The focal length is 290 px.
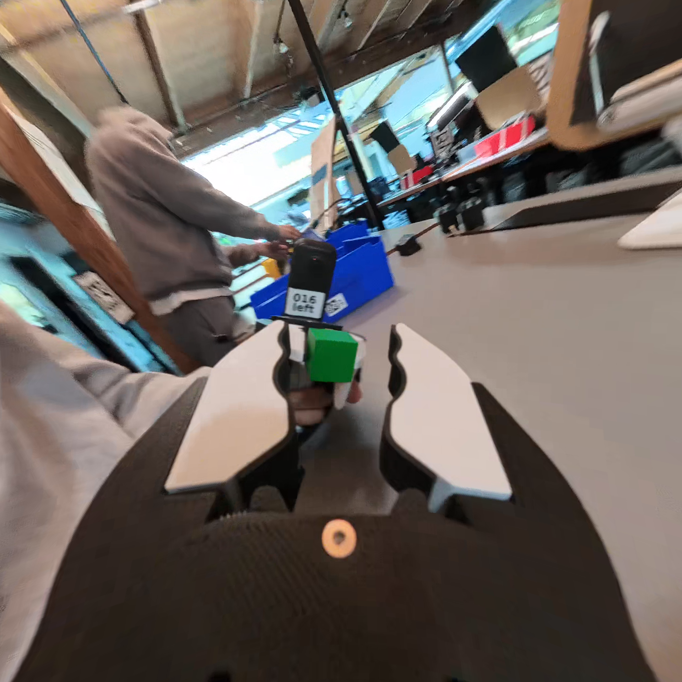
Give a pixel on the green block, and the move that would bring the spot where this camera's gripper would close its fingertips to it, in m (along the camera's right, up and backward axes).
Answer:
[330,354], offset (-0.005, -0.014, -0.012)

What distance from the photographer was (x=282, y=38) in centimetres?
449.5

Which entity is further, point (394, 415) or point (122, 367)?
point (122, 367)

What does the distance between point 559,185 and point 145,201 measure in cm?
261.4

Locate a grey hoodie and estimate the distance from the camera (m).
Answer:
(158, 206), 0.884 m

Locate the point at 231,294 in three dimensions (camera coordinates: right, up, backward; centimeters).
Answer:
(-41.3, 17.4, -107.7)

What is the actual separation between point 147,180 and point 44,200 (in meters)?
1.077

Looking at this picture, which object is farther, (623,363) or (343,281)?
(343,281)

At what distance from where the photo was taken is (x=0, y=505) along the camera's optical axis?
8.34 inches

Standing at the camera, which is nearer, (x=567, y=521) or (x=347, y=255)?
(x=567, y=521)

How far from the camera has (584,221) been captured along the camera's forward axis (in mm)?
435

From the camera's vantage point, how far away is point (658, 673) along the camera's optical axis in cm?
10.1

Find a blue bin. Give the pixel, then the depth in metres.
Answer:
(354,273), 0.539 metres

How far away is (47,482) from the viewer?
255 millimetres

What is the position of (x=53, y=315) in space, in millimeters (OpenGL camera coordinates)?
(-4038, 356, -4013)

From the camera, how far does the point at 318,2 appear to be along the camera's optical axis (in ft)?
13.306

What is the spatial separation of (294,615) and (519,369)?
26.2cm

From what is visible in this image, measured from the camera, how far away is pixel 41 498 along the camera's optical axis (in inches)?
9.55

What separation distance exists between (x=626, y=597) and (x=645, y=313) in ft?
0.722

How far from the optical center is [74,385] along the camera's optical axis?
0.322 metres

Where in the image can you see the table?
(517, 332)
